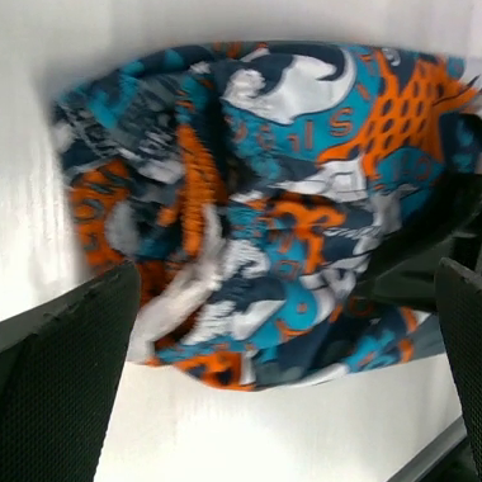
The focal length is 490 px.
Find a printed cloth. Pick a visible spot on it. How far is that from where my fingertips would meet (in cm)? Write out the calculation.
Where the fingertips would meet: pixel (281, 273), depth: about 14.9 cm
Printed cloth: pixel (249, 170), depth: about 24.1 cm
Ahead = object depth - fingertip depth = 24.1 - 14.9 = 9.2 cm
Right of the fingertips: about -1.7 cm
Down from the fingertips: about -3.9 cm
Straight-line distance = sqrt(ahead^2 + right^2 + down^2) = sqrt(9.2^2 + (-1.7)^2 + (-3.9)^2) = 10.1 cm
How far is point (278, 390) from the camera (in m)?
0.348
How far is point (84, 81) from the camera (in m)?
0.221
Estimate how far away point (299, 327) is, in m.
0.281
